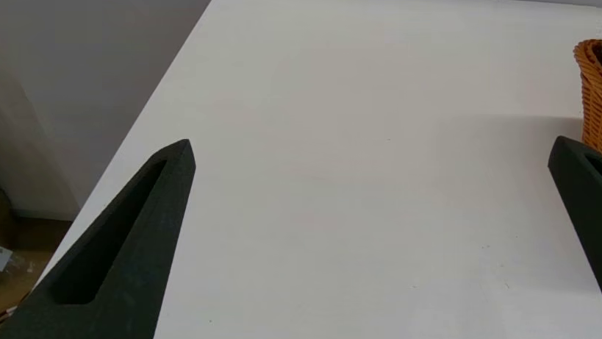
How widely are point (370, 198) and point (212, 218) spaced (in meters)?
0.129

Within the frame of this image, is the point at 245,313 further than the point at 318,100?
No

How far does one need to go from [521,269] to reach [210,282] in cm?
22.7

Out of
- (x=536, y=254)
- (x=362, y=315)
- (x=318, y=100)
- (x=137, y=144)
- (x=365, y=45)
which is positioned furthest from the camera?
(x=365, y=45)

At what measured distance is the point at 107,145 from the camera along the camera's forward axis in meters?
0.972

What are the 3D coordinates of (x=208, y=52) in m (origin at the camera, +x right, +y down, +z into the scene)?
(-0.106, -0.135, 0.561)

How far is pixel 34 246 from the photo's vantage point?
45.39 inches

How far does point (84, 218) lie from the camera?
1.158 ft

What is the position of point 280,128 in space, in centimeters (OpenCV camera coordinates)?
(-1.9, -3.9, 46.0)

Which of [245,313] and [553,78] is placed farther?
[553,78]

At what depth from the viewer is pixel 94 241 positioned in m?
0.087

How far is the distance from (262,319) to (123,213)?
0.772ft

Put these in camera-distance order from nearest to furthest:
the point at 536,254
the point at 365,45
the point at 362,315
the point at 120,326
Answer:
the point at 120,326 → the point at 362,315 → the point at 536,254 → the point at 365,45

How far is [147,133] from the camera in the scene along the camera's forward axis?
17.74 inches

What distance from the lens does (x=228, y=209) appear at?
38.2 cm

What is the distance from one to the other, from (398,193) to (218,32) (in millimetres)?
332

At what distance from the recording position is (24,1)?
0.779m

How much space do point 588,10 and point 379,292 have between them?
2.053 feet

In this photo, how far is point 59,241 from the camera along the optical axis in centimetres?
117.0

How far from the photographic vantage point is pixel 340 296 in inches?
12.77

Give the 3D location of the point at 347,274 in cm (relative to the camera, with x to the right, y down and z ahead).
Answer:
(3.4, 7.5, 33.8)

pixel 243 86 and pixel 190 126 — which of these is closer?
pixel 190 126

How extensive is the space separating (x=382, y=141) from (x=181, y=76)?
230mm
